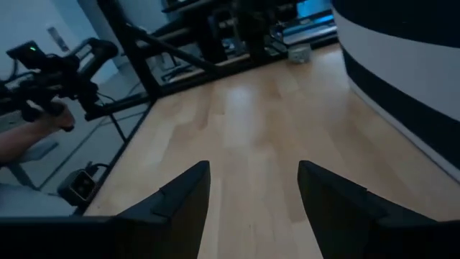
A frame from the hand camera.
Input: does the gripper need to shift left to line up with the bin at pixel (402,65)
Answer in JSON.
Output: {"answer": false}
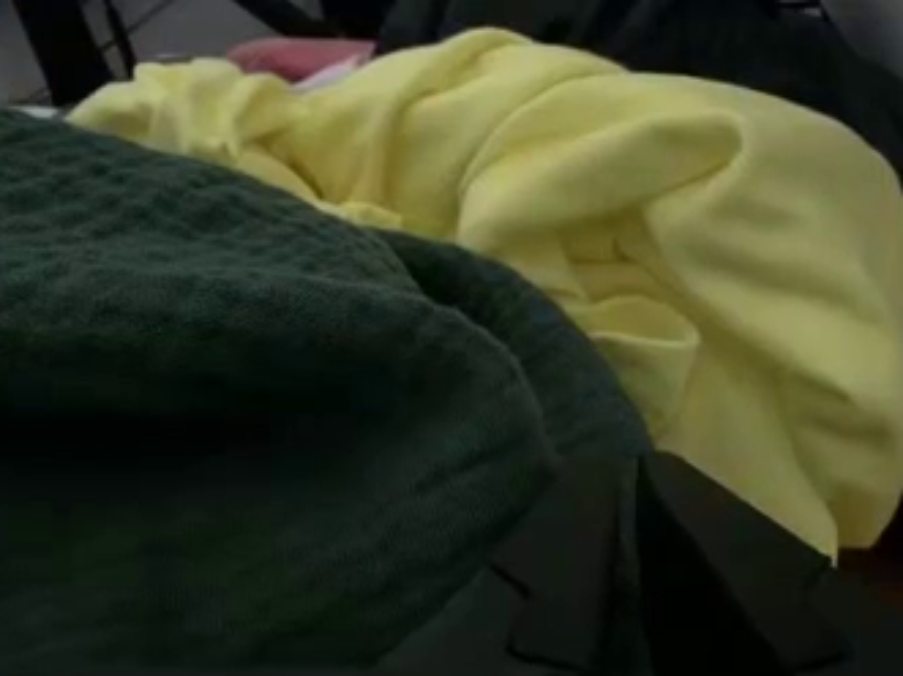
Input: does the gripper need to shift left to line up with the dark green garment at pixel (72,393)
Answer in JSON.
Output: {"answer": true}
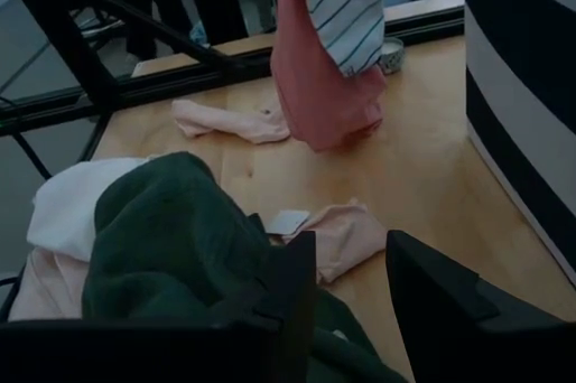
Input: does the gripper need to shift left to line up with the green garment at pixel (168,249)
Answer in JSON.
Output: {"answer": true}
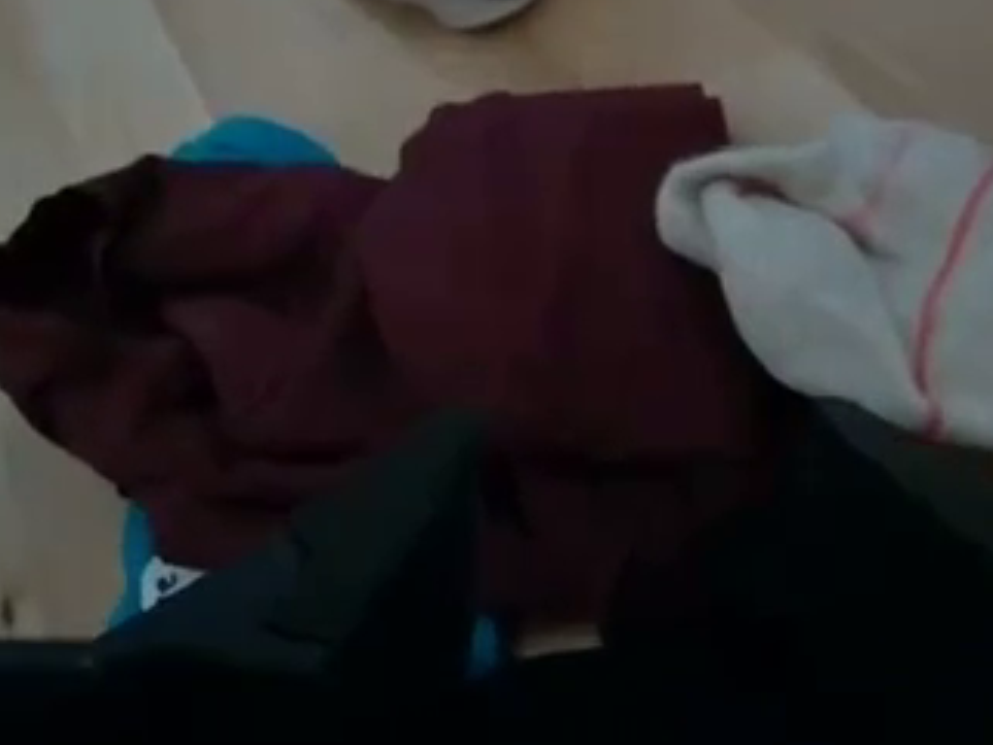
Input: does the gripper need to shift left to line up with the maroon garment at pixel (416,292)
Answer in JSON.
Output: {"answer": true}
